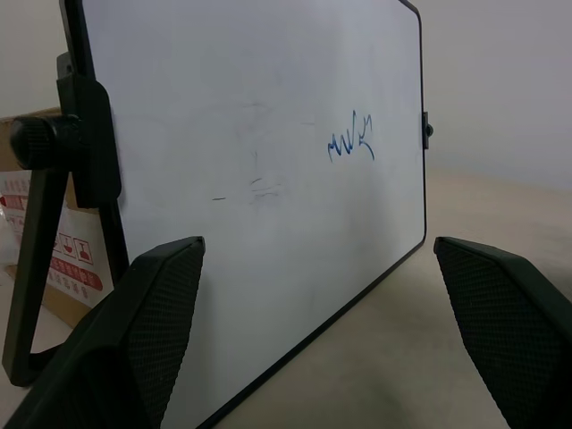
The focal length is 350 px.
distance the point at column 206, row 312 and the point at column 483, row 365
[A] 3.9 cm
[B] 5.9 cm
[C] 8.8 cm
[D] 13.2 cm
[C]
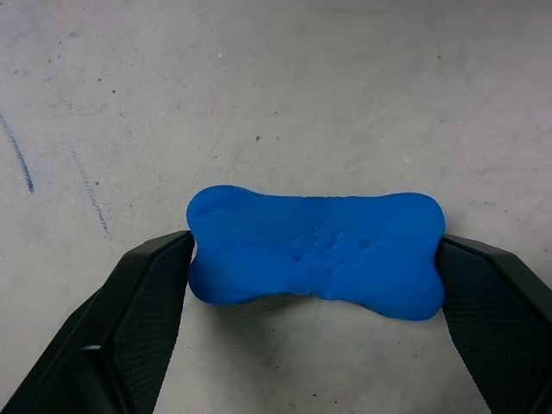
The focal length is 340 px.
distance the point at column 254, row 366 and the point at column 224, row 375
1.0 cm
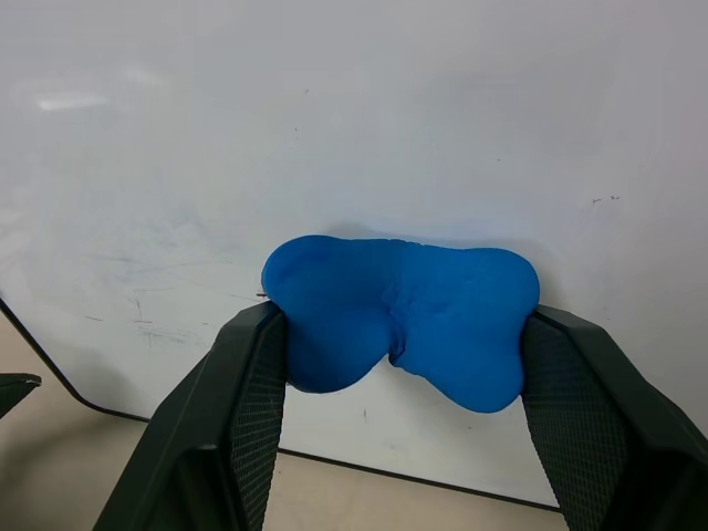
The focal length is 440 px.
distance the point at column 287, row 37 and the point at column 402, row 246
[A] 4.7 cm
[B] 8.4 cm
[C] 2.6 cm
[A]
